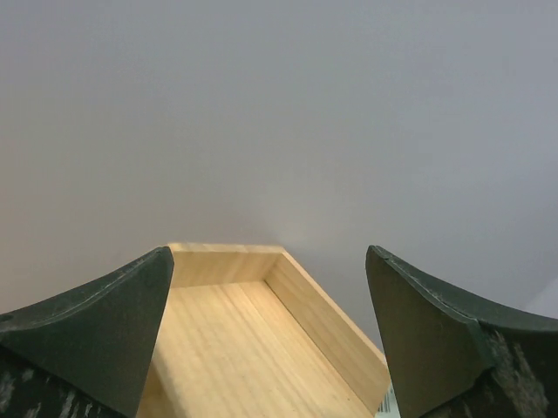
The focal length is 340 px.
the surface at (311, 127) → the wooden shelf near (254, 331) length (cm) = 26
depth reading for the surface at (527, 23) (cm) = 40
the surface at (523, 225) range from camera (cm) = 45
depth at the wooden shelf near (254, 331) (cm) = 39
proximity winner the surface at (330, 196) vs the surface at (215, 353) = surface at (215, 353)
the surface at (281, 299) / the surface at (523, 225) distance (cm) = 34
the surface at (272, 367) camera range (cm) = 35
